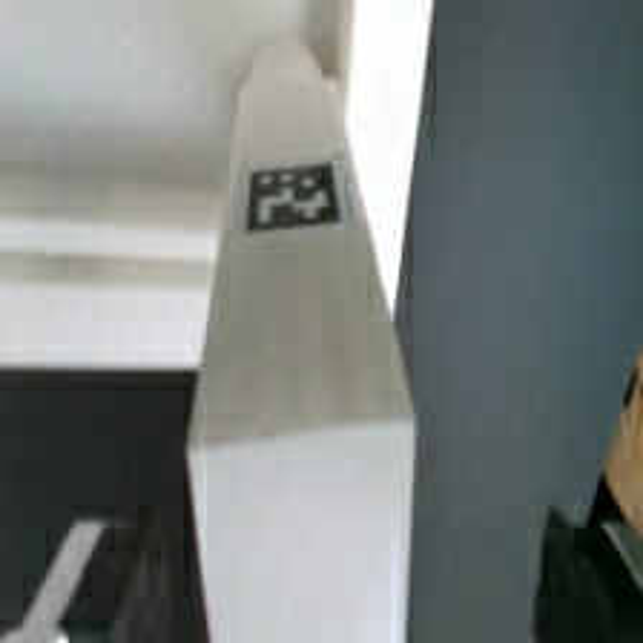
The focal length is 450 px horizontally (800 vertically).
Query: For the point at [116, 76] and the point at [521, 340], whose distance to the camera is larger?
(A) the point at [116, 76]
(B) the point at [521, 340]
Result: B
Query: Distance of the point at [70, 587] from the lens?
(A) 3.9 cm
(B) 2.1 cm
(C) 6.9 cm
Result: C
Query: Given the point at [21, 188] and the point at [208, 475], return the one closer to the camera.
(A) the point at [21, 188]
(B) the point at [208, 475]
Result: B
